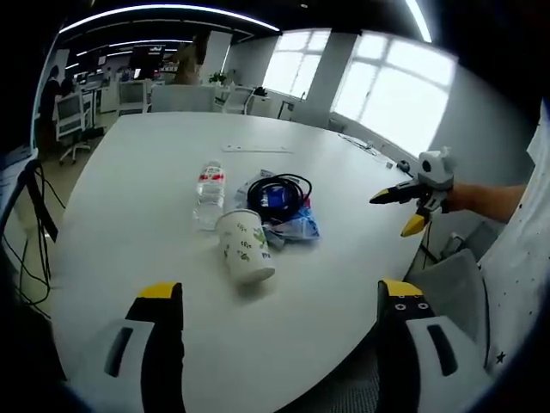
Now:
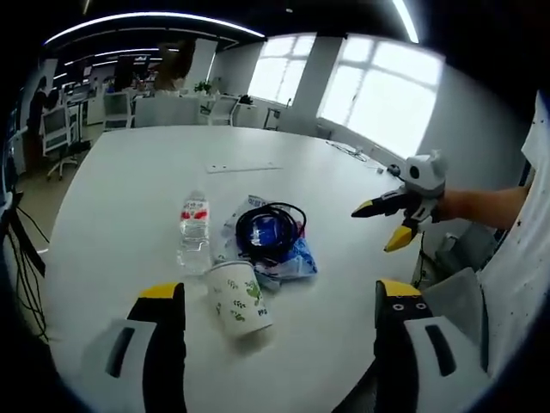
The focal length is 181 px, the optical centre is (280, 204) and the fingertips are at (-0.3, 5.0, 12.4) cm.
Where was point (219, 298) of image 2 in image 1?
[228, 240]
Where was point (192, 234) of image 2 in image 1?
[209, 191]
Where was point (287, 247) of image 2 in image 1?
[293, 211]
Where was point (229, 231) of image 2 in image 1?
[241, 196]
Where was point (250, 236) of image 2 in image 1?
[260, 201]
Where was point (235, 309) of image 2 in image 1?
[242, 249]
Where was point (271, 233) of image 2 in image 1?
[279, 200]
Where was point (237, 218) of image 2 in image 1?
[249, 186]
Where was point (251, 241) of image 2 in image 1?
[260, 204]
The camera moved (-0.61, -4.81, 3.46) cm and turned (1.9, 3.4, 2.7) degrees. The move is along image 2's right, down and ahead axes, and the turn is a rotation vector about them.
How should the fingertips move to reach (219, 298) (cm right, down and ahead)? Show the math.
In image 1: (228, 240)
Lens distortion: too large to triangulate
Depth by eye ~ 16.9 cm
Right of the camera ~ -6.6 cm
Down from the camera ~ 10.2 cm
Offset = (right, down, depth) - fingertips = (-6.6, 10.2, 16.9) - (-0.3, 5.0, 12.4) = (-6.3, 5.2, 4.5) cm
Between the fingers? no
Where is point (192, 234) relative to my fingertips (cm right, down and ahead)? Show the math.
In image 1: (209, 191)
Lens distortion: too large to triangulate
Depth by eye ~ 23.1 cm
Right of the camera ~ -12.4 cm
Down from the camera ~ 4.2 cm
Offset = (right, down, depth) - fingertips = (-12.4, 4.2, 23.1) - (-0.3, 5.0, 12.4) = (-12.1, -0.8, 10.7) cm
Between the fingers? no
